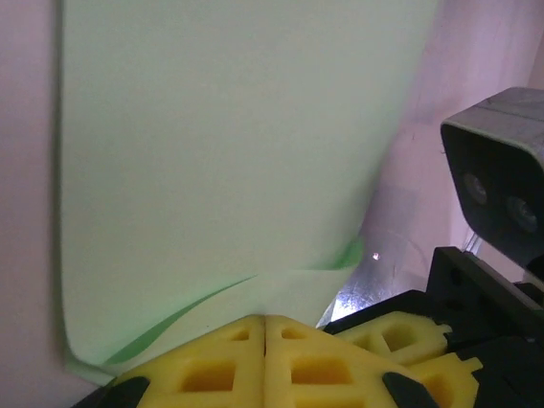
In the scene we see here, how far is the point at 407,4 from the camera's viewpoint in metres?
0.116

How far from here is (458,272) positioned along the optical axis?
5.57 inches

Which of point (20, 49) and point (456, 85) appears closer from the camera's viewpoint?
point (20, 49)

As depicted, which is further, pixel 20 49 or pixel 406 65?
pixel 406 65

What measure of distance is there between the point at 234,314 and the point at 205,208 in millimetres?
30

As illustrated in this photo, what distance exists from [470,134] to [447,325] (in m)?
0.059

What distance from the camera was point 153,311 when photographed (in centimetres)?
6.7

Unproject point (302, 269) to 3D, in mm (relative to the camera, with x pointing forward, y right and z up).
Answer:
(107, 8, -18)

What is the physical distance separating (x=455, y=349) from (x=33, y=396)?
0.107m

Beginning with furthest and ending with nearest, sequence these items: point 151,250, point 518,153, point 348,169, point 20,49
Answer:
point 348,169, point 518,153, point 151,250, point 20,49

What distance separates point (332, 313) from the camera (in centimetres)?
14.2

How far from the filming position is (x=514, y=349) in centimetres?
10.4

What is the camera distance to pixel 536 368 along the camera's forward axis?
0.098 metres

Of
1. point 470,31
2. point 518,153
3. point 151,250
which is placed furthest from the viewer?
point 470,31

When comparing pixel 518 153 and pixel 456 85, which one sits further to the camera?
pixel 456 85

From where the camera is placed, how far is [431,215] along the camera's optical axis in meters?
0.237

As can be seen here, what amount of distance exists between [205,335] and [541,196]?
0.081m

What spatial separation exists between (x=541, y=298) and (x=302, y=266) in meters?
0.082

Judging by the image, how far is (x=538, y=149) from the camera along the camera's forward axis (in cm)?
8.2

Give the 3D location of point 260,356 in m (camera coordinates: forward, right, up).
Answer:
(0.071, -0.002, -0.029)

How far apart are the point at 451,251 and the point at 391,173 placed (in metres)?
0.038

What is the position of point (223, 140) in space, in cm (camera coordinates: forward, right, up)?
(6.8, -0.9, 1.1)

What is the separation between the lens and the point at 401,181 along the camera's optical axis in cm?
16.6
